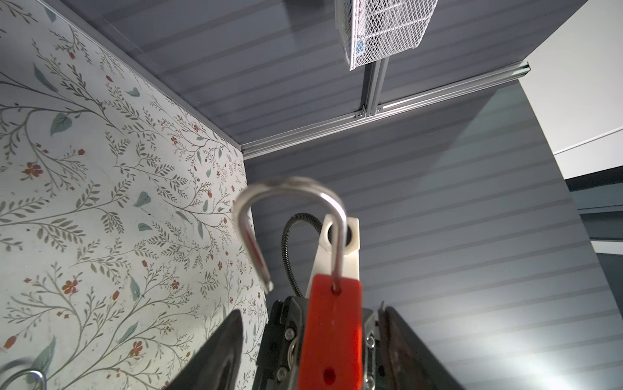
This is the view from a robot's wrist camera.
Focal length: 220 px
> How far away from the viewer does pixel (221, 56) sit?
42.8 centimeters
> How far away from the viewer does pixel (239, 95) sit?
54.2 centimeters
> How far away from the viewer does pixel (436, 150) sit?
69.8 centimeters
